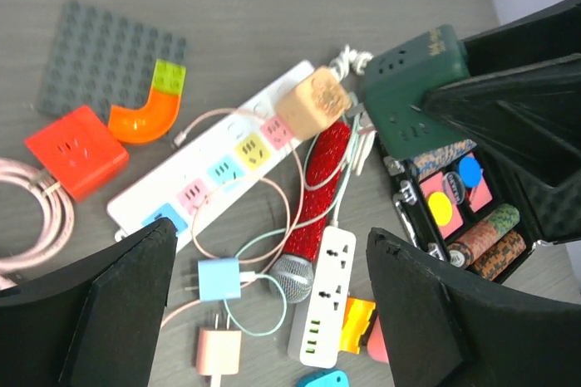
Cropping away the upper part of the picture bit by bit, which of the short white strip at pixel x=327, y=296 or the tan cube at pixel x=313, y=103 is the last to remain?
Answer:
The short white strip.
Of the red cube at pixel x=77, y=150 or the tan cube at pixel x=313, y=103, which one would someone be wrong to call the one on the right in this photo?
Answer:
The red cube.
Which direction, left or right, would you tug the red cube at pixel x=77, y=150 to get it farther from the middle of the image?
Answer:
Left.
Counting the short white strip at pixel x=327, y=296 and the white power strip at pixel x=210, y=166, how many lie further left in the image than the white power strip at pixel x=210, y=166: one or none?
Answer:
None.
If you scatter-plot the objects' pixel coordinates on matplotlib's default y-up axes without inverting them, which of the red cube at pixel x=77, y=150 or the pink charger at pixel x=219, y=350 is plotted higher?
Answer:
The pink charger.
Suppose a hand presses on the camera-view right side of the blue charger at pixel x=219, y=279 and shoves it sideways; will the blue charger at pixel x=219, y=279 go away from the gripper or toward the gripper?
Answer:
Away from the gripper.
